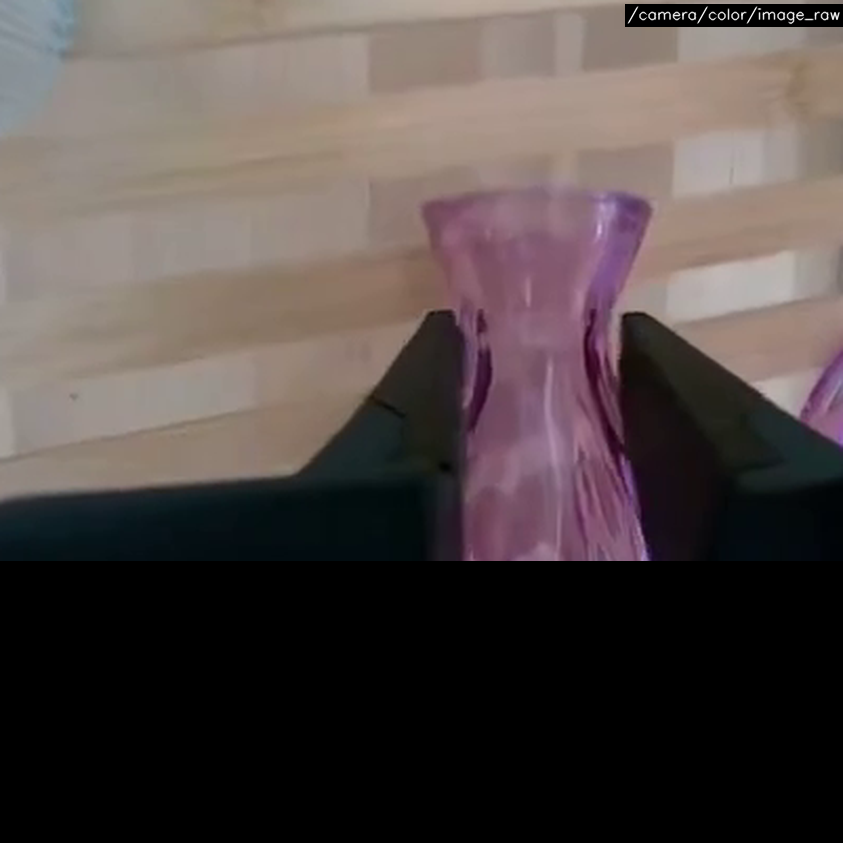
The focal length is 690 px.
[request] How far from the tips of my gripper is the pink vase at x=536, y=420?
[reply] 13 millimetres
